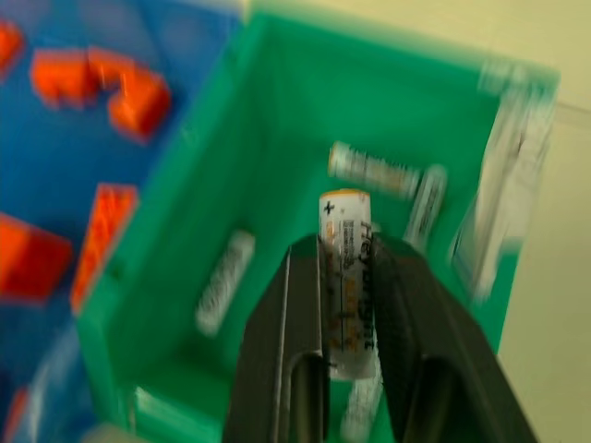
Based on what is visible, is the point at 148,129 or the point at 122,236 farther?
the point at 148,129

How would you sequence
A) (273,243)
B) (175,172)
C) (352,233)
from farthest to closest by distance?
(273,243) > (175,172) > (352,233)

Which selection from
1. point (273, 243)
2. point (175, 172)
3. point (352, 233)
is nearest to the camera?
point (352, 233)

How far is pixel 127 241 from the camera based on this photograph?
125 millimetres

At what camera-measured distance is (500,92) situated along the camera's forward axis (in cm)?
14.4

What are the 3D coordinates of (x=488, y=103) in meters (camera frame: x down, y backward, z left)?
(-0.049, -0.149, -0.082)

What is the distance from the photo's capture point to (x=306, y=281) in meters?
0.071

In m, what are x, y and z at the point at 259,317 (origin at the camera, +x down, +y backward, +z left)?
(0.017, -0.065, 0.006)

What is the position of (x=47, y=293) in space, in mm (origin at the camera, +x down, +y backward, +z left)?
(38, -186, 126)

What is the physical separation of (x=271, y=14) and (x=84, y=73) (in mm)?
132

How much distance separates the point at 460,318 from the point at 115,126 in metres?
0.223

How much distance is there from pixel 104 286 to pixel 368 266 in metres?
0.086

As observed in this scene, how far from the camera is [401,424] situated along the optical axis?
0.065 meters

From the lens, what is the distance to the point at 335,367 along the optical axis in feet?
0.274

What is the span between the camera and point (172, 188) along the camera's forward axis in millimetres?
134

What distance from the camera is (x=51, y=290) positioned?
0.187 m

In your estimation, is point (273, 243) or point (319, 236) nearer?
point (319, 236)

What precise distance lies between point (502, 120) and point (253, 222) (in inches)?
5.03

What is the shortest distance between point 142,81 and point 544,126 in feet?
0.685

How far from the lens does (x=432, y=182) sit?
201 mm

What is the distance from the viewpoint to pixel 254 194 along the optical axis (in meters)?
0.208

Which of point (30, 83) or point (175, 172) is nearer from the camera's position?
point (175, 172)

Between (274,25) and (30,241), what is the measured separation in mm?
156
